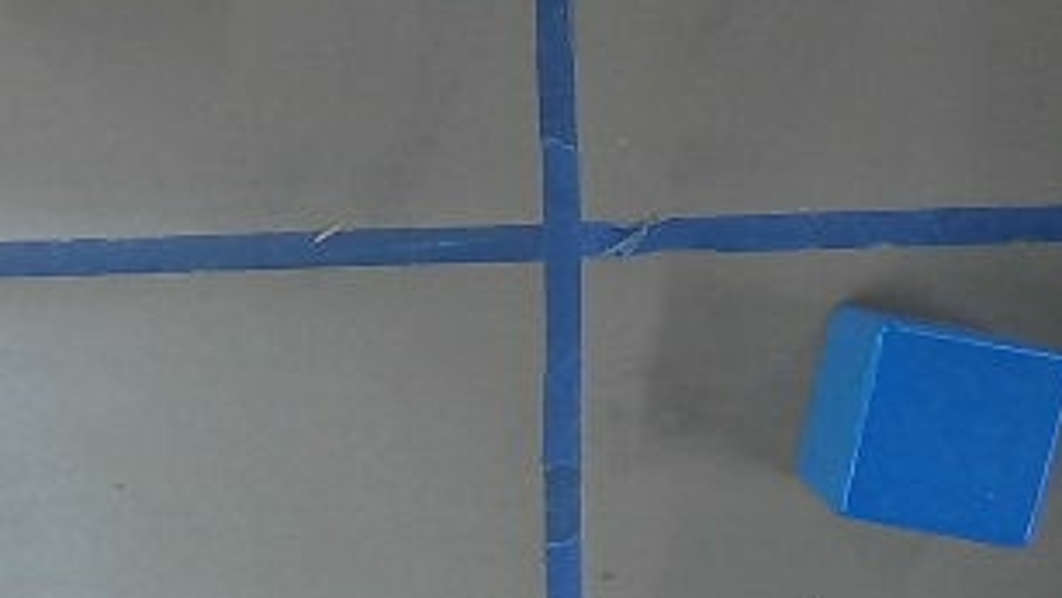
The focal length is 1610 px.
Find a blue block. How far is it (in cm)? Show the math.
Location: (932, 430)
Edges: (815, 402), (1055, 456)
Size in pixels = sqrt((1055 - 815)^2 + (456 - 402)^2) = 246 px
Actual size: about 6.1 cm
Depth = focal length * actual size / size in pixels = 1610 * 6.1 / 246 = 39.9 cm
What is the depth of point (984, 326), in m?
0.436
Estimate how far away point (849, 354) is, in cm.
41.2
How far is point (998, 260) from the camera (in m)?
0.432
